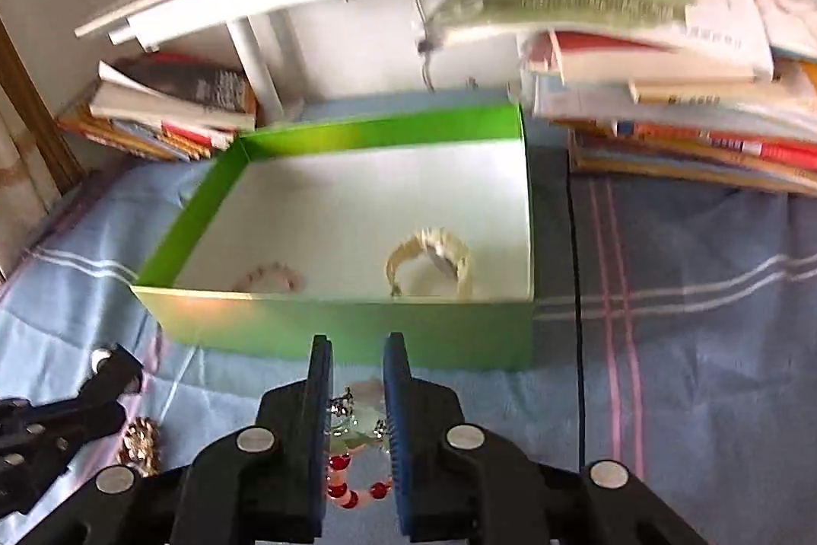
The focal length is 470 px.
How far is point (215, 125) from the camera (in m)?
0.557
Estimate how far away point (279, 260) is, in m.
0.406
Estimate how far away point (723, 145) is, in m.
0.310
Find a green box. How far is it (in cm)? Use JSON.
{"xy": [319, 200], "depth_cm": 45.8}
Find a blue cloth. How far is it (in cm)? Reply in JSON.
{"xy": [703, 403], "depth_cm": 21.1}
